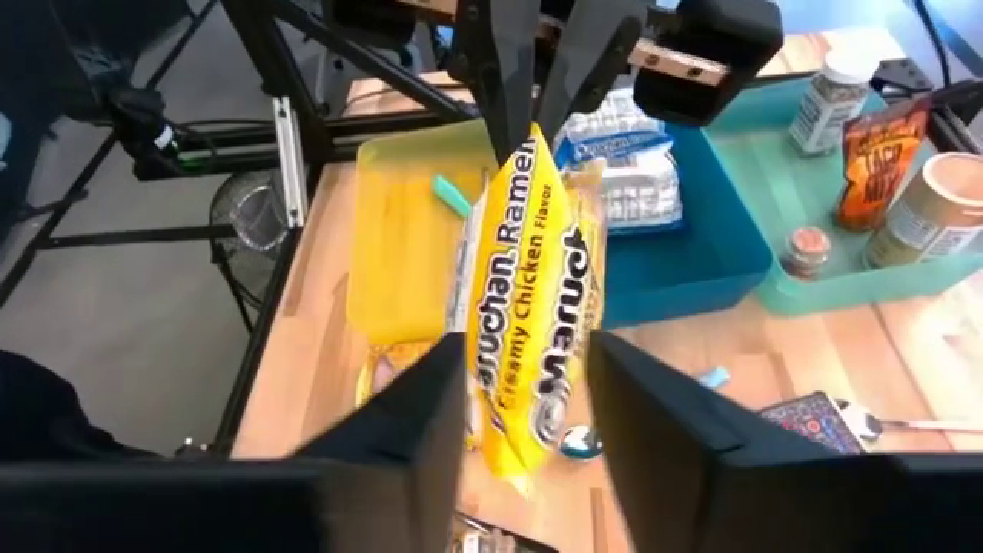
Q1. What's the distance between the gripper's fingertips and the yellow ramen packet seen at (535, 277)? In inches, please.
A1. 1.2

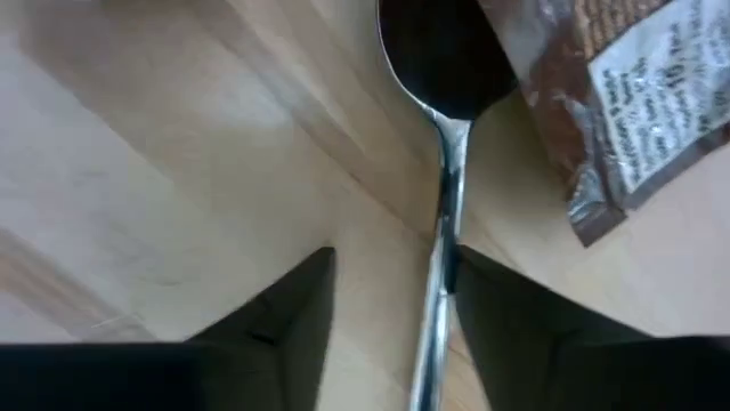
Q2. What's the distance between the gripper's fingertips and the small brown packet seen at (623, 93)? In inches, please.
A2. 2.7

